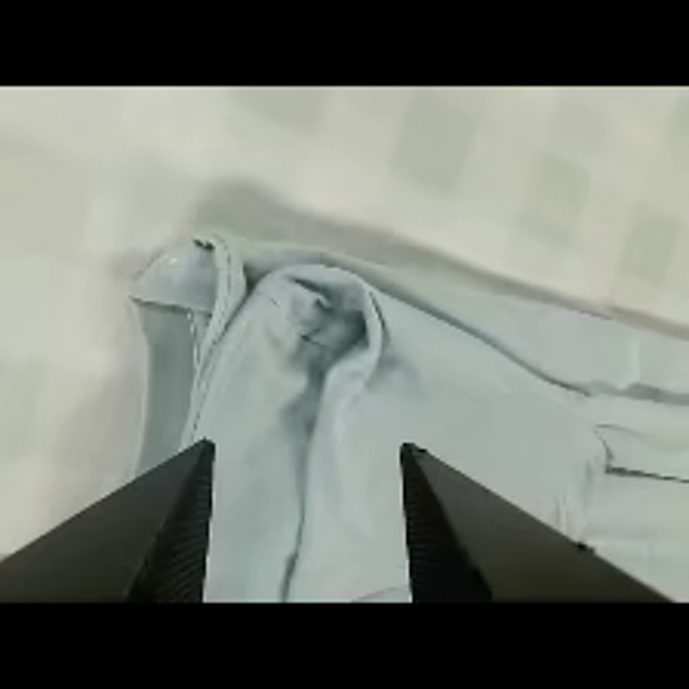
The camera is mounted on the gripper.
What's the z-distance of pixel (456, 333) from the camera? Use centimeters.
Around 36.7 centimeters.
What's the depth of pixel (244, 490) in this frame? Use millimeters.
It's roughly 332 millimeters from the lens.
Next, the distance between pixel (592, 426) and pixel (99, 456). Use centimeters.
They're about 27.1 centimeters apart.
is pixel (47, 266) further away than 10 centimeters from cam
Yes
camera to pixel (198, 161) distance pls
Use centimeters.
Its depth is about 29.5 centimeters.
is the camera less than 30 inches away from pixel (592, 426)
Yes
